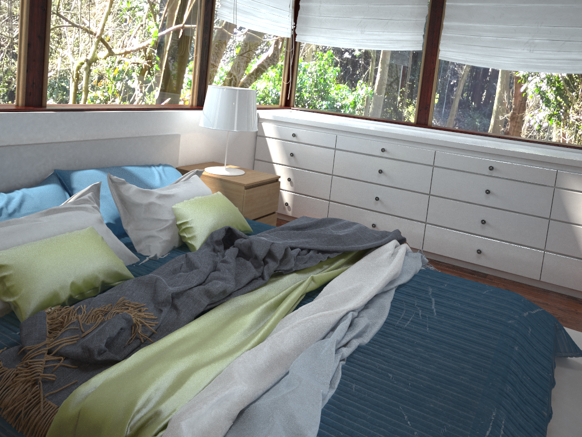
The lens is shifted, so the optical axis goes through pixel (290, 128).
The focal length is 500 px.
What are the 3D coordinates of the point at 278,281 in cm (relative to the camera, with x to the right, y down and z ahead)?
(-5, 63, 204)

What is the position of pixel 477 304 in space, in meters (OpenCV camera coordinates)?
(0.82, 0.78, 2.19)

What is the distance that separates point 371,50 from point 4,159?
3.13 m

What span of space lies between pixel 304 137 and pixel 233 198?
3.53ft

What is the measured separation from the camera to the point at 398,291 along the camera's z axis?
7.36ft

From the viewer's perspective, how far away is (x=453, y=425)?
138cm

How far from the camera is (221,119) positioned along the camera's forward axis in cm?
323

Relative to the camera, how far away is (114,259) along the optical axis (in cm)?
199

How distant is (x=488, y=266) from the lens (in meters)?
3.41

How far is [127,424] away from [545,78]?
12.2 ft

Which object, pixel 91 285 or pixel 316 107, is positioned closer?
pixel 91 285

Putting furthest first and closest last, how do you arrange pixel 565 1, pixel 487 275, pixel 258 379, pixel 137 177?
1. pixel 565 1
2. pixel 487 275
3. pixel 137 177
4. pixel 258 379

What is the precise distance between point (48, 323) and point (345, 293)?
1.10 m

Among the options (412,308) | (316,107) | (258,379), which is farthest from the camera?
(316,107)

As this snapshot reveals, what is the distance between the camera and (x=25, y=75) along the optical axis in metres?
2.56

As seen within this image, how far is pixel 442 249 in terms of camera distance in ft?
11.7

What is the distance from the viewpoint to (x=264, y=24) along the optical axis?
437 centimetres

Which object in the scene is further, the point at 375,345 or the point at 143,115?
the point at 143,115

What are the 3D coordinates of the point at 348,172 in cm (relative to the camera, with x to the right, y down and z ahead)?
(45, 35, 390)

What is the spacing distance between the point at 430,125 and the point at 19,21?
316cm

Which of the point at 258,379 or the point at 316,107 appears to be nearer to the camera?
the point at 258,379

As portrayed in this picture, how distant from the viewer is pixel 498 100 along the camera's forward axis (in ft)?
13.1

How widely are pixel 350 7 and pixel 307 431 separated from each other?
3.84 meters
